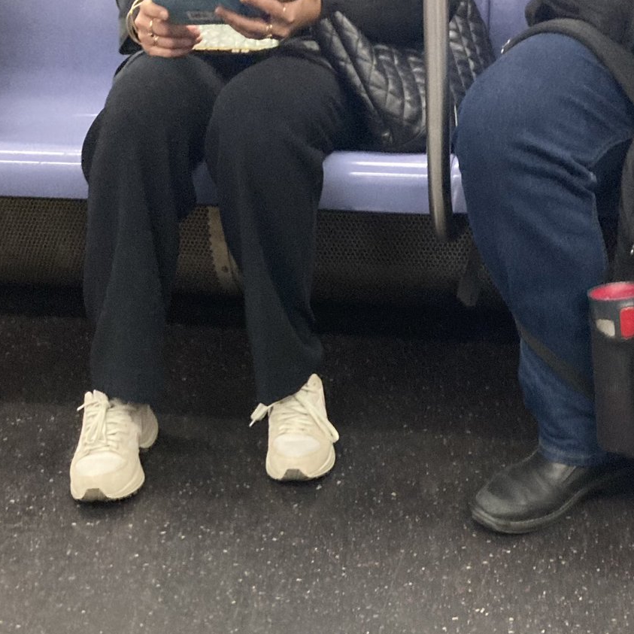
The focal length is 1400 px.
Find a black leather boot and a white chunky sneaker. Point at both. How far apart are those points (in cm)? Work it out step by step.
Black leather boot: pixel (539, 492), depth ≈ 176.9 cm
White chunky sneaker: pixel (110, 448), depth ≈ 185.1 cm
Difference across the image ≈ 55.3 cm
Depth difference = 185.1 - 176.9 = 8.2 cm
Total distance = √(difference across the image² + depth difference²) = √(55.3² + 8.2²) = 55.9 cm
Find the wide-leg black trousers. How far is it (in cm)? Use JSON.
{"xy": [254, 204], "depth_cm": 177.4}
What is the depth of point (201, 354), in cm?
226.5
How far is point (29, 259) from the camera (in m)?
2.38
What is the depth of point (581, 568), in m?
1.71
